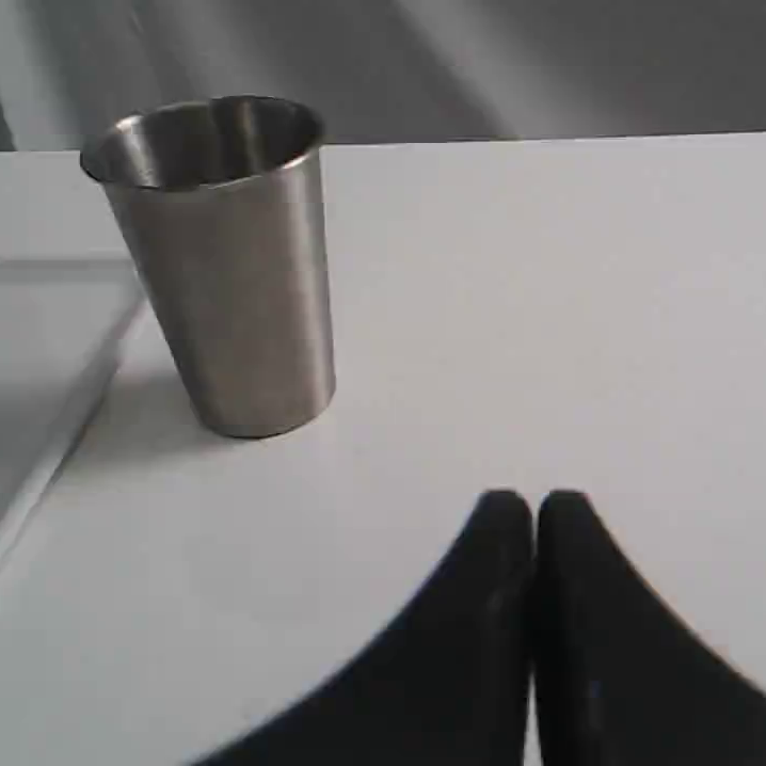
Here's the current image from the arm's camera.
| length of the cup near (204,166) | 5.3 inches. |
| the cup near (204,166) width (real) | 2.8 inches. |
